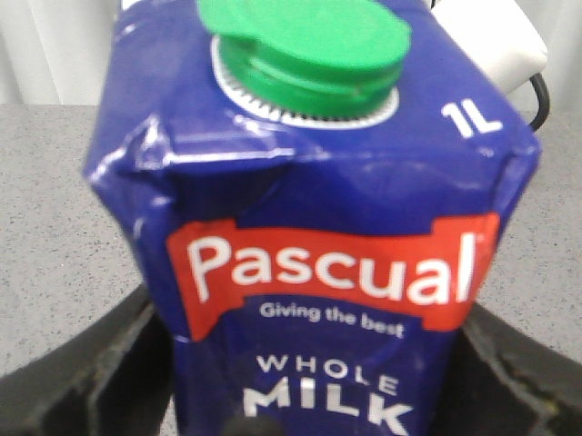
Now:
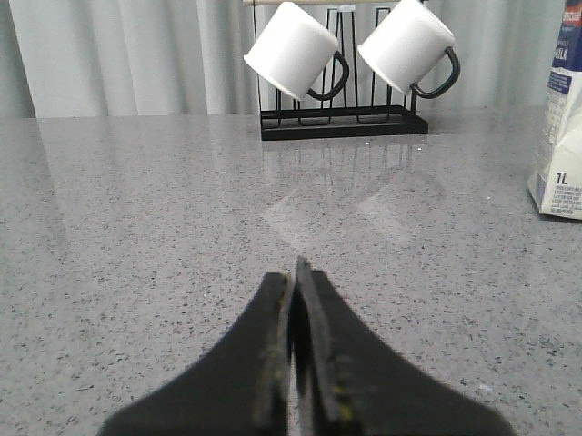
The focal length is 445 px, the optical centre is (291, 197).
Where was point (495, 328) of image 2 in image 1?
out of view
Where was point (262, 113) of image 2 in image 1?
hidden
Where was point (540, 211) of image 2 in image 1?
out of view
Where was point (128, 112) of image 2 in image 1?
[47, 97]
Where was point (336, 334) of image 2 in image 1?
on the gripper
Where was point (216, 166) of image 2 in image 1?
hidden
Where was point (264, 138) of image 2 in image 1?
hidden
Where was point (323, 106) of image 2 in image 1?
hidden
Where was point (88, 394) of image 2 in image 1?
out of view
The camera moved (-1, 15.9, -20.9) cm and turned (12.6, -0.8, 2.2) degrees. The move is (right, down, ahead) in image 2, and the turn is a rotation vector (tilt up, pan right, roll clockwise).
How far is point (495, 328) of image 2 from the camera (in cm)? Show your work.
In image 1: out of view, so can't triangulate
Depth by eye: about 23.6 cm
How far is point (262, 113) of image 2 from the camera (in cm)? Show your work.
In image 1: hidden, so can't triangulate
Depth by eye: about 70.1 cm
